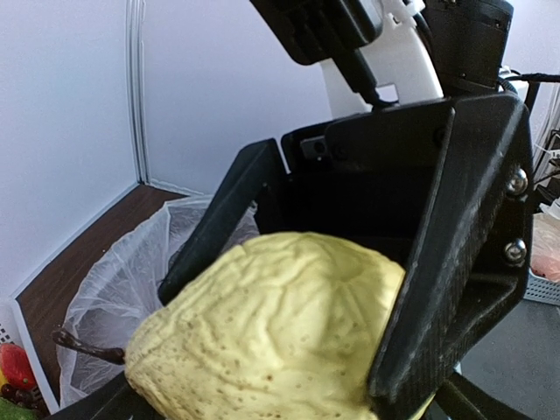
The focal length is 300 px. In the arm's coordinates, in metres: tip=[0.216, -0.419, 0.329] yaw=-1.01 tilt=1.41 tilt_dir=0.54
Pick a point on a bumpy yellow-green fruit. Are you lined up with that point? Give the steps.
Bumpy yellow-green fruit: at (273, 336)
Going straight down, the gripper lands at: (290, 372)
Gap right in the image ≈ -0.008 m
Gap up in the image ≈ -0.017 m, ignoring height (the point only appears above the landing spot because of the viewpoint)
Image right, in the arm's axes = (cos(yaw), sin(yaw)) = (cos(-1.01), sin(-1.01)) = (0.532, -0.847)
Image up, in the arm's axes = (-sin(yaw), cos(yaw)) = (0.847, 0.532)
Move = gap right * image right + gap up * image up = -0.008 * (0.532, -0.847) + (-0.017) * (0.847, 0.532) = (-0.019, -0.002) m
Goal = tip + move = (0.216, -0.419) + (-0.019, -0.002) = (0.197, -0.421) m
Length of the move = sqrt((-0.019)^2 + (-0.002)^2) = 0.019 m
Lined up (within 0.02 m)? 0.019 < 0.02, so yes
